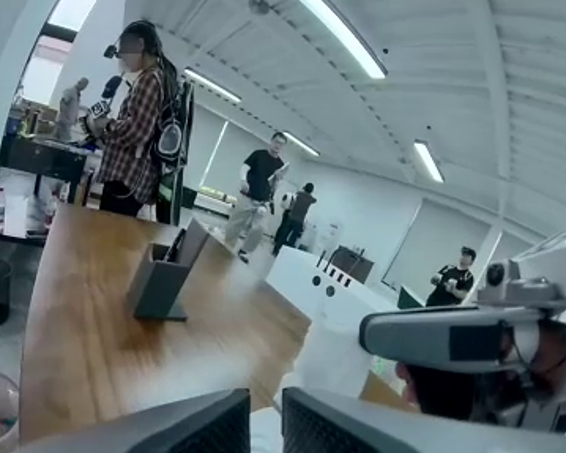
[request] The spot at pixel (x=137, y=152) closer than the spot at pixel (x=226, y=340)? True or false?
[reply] false
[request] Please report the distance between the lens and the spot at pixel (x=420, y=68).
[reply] 2.08 meters.
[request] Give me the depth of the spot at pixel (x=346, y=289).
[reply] Roughly 2.10 meters.
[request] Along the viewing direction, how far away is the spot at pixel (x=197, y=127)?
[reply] Looks like 4.87 meters.
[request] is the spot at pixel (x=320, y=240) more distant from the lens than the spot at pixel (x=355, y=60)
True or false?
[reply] true
